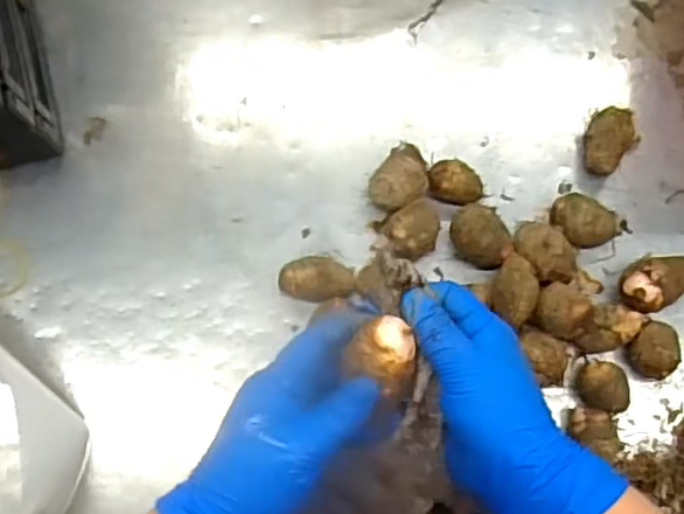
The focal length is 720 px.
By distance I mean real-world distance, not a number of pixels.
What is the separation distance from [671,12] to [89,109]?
0.475 m

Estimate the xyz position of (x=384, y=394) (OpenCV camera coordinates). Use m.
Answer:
(0.023, 0.073, 0.370)

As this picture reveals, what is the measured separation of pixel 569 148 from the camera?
59.0 cm

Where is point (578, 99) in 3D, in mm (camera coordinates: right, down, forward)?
(193, -122, 600)

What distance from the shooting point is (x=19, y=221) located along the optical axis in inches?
23.37

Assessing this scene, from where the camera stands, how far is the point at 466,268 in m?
0.570

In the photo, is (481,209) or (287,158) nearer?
(481,209)

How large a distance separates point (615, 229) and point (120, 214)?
0.382 m

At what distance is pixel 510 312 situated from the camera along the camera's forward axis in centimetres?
50.7

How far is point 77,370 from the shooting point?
0.558m

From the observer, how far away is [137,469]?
0.537 meters

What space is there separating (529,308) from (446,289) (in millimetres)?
144

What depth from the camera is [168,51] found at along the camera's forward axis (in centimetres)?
62.6

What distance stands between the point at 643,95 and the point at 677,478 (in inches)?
12.08

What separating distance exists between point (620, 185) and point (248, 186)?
296 millimetres

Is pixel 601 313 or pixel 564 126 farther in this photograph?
pixel 564 126

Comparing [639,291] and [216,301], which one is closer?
[639,291]

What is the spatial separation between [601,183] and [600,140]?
4.2 cm

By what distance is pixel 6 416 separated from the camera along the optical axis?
1.801 feet

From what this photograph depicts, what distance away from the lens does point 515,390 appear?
360 mm

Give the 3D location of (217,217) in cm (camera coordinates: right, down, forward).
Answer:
(-9.3, -2.5, 58.1)
